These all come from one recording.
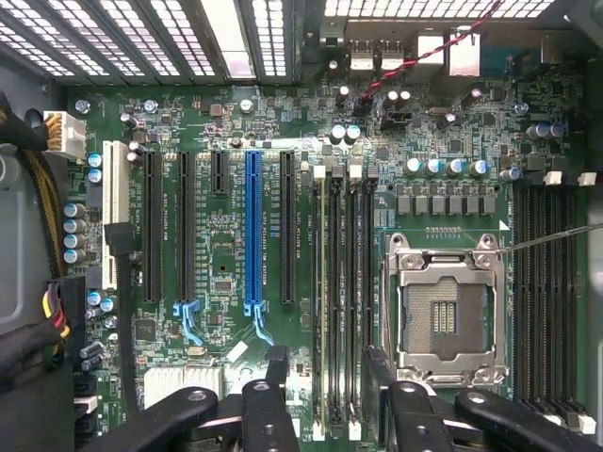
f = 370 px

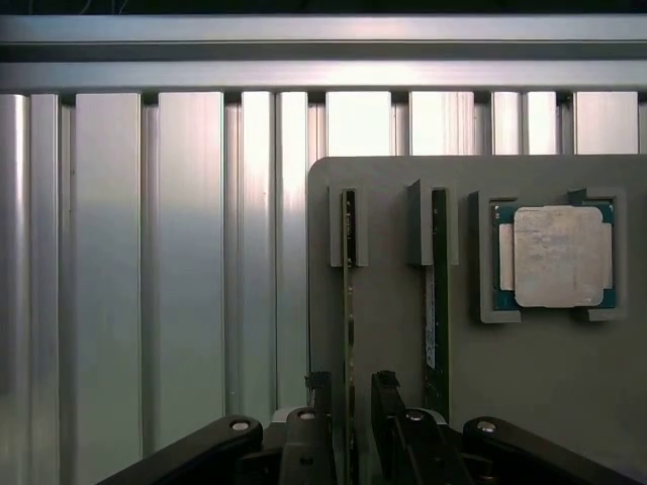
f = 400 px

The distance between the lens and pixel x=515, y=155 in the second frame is 184 mm.
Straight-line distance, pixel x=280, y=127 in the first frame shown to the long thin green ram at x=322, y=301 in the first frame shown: 110 mm.
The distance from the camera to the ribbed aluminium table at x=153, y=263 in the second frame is 190 mm.
